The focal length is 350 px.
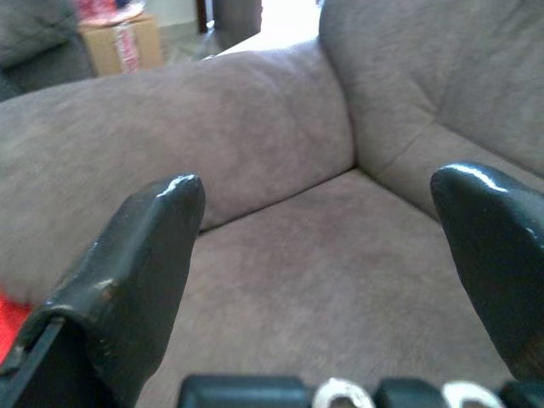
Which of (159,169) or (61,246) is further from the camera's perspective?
(159,169)

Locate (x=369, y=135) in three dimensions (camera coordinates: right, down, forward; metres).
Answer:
(0.165, -0.106, 0.586)

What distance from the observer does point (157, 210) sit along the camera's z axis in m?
0.072

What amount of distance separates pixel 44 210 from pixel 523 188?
0.430 meters

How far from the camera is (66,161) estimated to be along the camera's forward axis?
40.3cm

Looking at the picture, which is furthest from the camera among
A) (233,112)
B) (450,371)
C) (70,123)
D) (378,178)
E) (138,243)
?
(378,178)

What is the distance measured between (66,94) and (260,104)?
26.8 cm

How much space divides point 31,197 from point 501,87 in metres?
0.587

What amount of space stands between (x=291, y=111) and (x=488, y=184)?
0.496m

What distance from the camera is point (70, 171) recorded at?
1.309ft

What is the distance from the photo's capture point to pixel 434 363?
1.189 ft

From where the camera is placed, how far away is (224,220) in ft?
1.589

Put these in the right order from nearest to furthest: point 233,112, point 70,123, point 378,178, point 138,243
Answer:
1. point 138,243
2. point 70,123
3. point 233,112
4. point 378,178

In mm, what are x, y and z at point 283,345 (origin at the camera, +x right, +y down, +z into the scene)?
(13, 159, 373)

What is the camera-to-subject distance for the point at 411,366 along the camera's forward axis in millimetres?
359

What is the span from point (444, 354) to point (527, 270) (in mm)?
368

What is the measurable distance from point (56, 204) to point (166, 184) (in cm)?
36.8

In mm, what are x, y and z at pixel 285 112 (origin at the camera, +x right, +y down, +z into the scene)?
(22, -136, 549)

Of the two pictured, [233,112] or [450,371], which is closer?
[450,371]

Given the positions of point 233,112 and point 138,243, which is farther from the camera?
point 233,112

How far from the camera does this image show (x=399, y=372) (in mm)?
354

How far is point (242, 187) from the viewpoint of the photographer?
492 millimetres

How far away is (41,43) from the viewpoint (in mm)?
796
